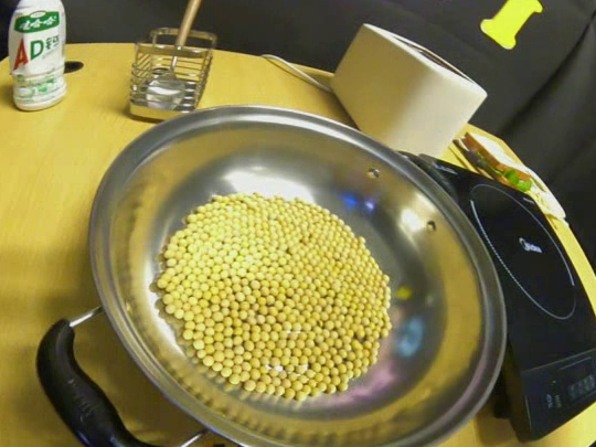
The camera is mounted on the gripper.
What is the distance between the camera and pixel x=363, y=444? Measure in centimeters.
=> 14.2 cm
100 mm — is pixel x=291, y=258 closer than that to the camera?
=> no
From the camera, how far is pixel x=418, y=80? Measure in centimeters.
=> 37.7 cm
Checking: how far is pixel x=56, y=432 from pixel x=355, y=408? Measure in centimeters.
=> 17.4 cm
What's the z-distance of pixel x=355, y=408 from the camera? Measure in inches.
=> 7.2 in
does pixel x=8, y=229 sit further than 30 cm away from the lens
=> no
